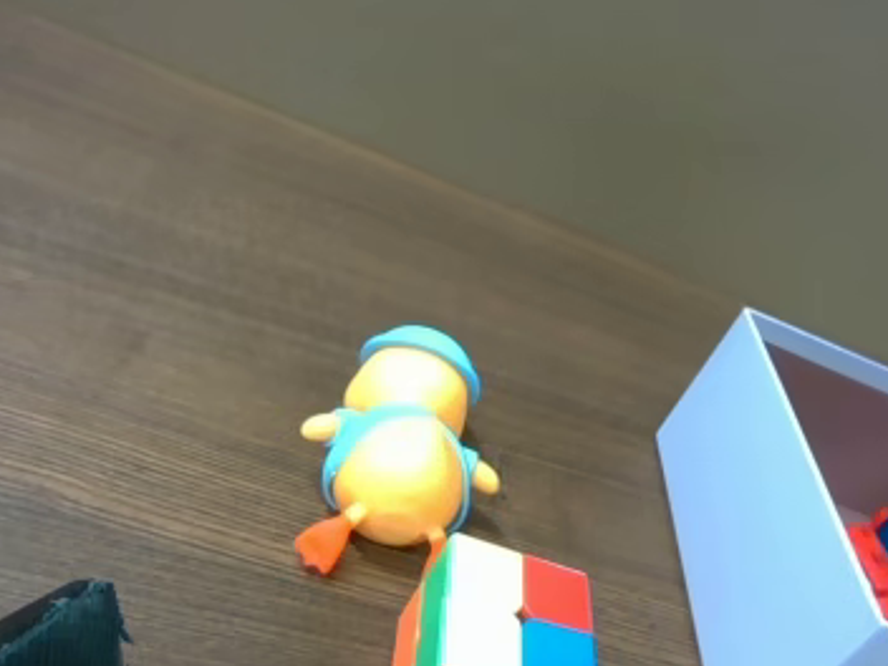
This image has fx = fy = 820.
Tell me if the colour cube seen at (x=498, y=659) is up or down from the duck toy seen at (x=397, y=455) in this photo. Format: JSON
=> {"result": "down"}
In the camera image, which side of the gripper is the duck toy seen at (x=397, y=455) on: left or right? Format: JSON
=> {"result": "left"}
